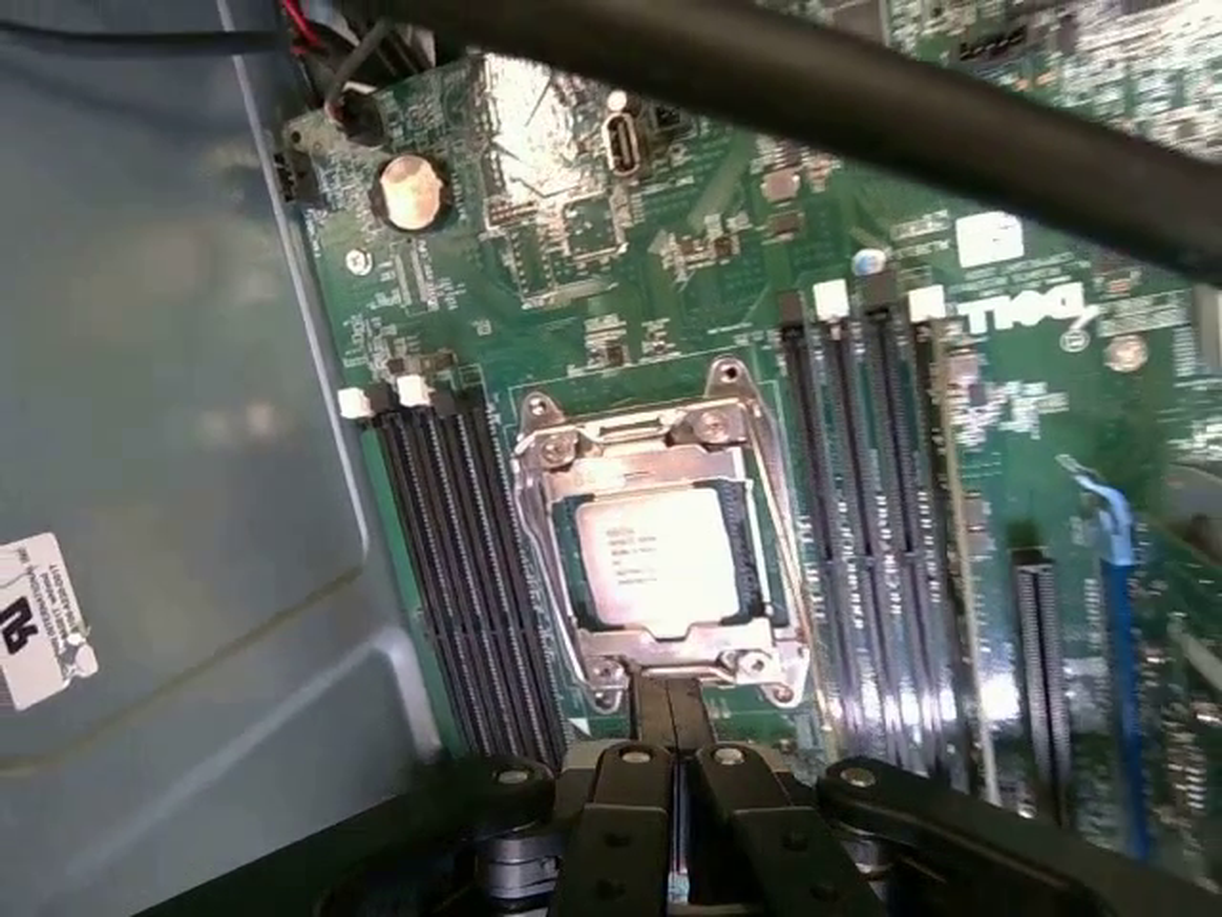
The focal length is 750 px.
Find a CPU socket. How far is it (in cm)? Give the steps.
Location: (655, 516)
Opposite edges: (542, 570), (792, 525)
Span in pixels = √((792 - 542)² + (570 - 525)²) = 254 px
Actual span ≈ 7.6 cm
Distance = focal length · actual span / span in pixels = 750 · 7.6 / 254 = 22.4 cm
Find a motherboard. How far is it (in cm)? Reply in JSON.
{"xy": [728, 405], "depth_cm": 19.9}
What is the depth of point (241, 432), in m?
0.199
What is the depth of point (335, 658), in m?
0.222
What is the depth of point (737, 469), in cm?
20.1
